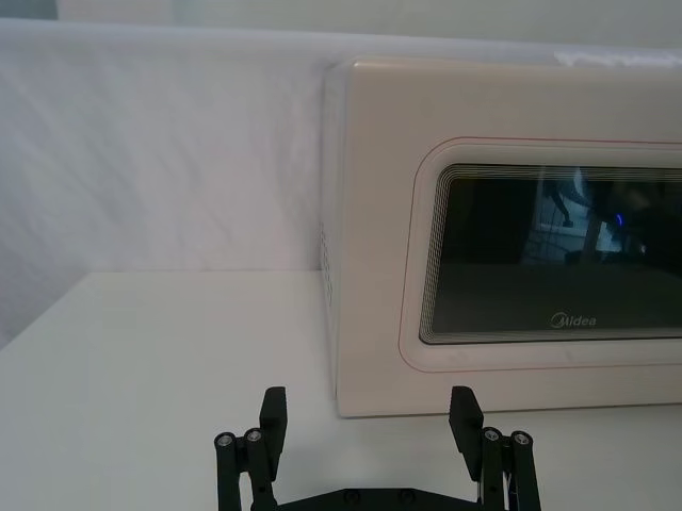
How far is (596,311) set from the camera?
0.29 m

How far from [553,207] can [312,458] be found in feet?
0.74

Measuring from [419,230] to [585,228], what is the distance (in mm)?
110

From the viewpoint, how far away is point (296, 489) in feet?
0.86

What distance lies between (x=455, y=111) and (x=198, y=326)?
0.33 meters

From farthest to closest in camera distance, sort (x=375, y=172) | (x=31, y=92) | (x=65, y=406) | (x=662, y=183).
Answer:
1. (x=31, y=92)
2. (x=65, y=406)
3. (x=662, y=183)
4. (x=375, y=172)

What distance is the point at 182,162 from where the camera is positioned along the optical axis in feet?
1.66

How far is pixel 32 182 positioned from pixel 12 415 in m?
0.30

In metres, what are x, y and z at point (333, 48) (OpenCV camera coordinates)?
(-0.013, -0.234, 0.474)

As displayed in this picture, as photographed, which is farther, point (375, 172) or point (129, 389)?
point (129, 389)

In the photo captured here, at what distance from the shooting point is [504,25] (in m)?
0.60

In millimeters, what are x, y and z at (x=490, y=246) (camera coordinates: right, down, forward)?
(91, -6, 264)

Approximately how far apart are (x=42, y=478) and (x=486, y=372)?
0.30 m

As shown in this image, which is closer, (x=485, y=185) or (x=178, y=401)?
(x=485, y=185)

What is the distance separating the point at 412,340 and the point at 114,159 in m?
0.42

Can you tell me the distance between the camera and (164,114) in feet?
1.58

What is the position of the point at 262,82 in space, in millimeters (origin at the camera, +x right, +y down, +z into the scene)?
(-93, -197, 479)

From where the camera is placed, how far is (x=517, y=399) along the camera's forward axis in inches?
12.26

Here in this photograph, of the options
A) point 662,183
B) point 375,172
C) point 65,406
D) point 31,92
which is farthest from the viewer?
point 31,92

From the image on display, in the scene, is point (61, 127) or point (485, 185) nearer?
point (485, 185)

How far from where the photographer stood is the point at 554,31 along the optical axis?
0.61 metres

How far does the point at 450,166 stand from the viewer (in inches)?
9.37

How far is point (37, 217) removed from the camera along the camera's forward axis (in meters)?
0.51
